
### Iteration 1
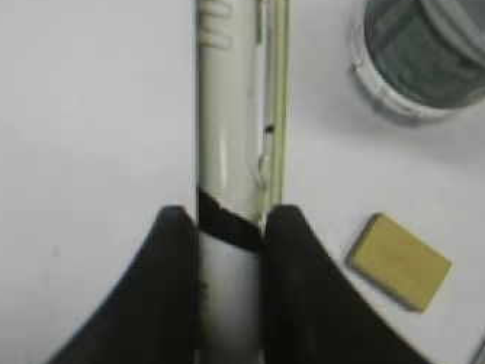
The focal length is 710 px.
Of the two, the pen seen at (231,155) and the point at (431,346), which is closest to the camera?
the pen seen at (231,155)
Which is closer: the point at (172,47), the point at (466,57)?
the point at (466,57)
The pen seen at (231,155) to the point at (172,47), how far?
about 172 mm

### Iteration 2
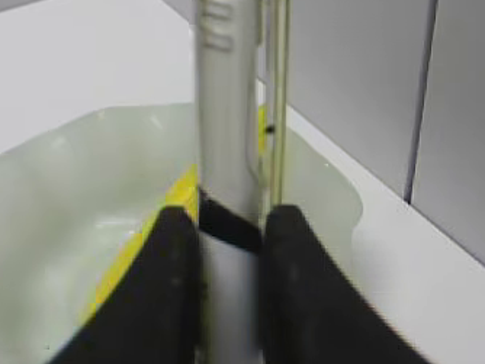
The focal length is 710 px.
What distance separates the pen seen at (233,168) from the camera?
about 108 mm
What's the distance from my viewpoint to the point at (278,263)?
about 99 mm
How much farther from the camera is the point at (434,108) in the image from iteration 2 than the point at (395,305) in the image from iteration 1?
105 mm
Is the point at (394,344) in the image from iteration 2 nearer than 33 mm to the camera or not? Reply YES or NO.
NO
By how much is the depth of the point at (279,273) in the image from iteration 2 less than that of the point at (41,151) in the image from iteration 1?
168 mm
